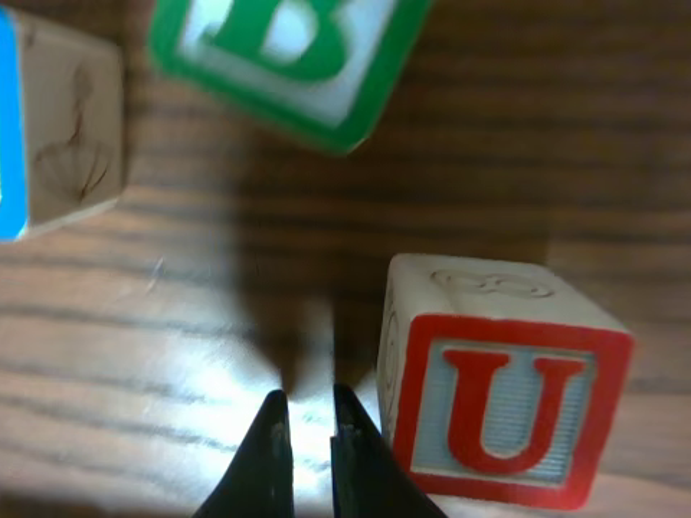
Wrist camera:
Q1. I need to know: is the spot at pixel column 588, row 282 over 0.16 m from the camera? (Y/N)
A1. N

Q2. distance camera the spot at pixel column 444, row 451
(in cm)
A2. 6.9 cm

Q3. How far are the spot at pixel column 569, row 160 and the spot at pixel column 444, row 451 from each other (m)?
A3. 0.057 m

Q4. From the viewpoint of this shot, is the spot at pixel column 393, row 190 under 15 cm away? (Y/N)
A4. Y

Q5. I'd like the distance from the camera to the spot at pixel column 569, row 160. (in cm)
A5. 9.0 cm

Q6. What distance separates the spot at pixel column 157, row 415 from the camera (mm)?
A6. 106 mm

